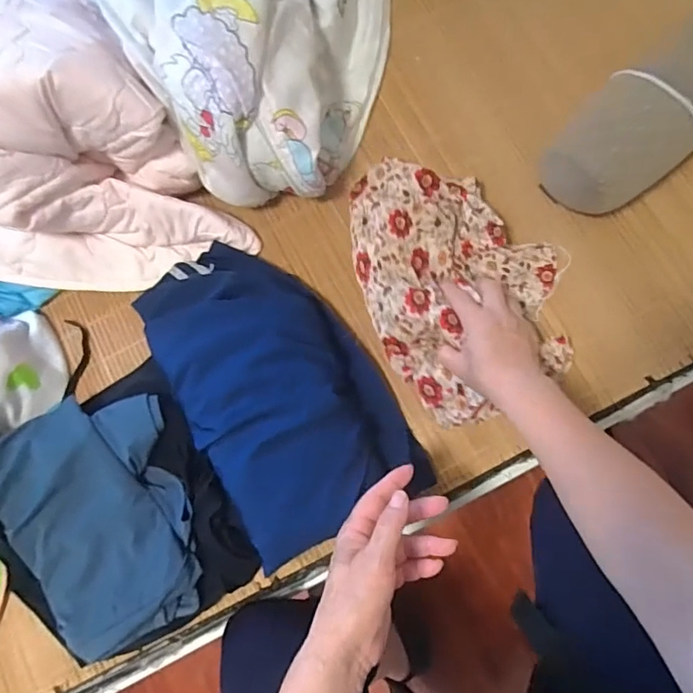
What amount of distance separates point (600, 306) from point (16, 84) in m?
0.61

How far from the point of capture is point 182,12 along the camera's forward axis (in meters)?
0.50

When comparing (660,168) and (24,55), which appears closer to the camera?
(24,55)

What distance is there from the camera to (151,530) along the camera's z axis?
1.885 feet

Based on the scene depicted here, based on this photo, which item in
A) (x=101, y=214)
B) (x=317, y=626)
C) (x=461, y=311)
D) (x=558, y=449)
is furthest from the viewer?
(x=101, y=214)

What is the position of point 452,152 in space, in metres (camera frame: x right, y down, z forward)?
(0.128, -0.234, 0.648)

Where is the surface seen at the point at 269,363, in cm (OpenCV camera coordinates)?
(-7.8, 1.8, 54.2)

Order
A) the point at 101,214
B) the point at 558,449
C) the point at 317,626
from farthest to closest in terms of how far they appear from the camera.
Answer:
the point at 101,214 > the point at 558,449 > the point at 317,626

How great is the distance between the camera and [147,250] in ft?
2.12

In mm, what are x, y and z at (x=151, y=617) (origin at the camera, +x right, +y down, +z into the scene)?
(-201, 279, 553)

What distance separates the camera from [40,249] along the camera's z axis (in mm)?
618

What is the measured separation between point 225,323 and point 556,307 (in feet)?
1.19

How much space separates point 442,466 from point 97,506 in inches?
14.61

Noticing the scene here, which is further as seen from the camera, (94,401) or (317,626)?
(94,401)

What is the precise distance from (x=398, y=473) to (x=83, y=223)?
44.0 centimetres

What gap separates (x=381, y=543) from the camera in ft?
1.30

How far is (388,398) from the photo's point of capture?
58.5cm

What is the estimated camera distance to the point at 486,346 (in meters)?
0.51

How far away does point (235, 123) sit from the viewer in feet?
1.74

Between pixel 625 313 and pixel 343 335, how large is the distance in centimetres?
31.0

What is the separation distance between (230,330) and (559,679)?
44.8 cm

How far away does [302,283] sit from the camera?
24.64 inches

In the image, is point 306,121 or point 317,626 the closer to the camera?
point 317,626
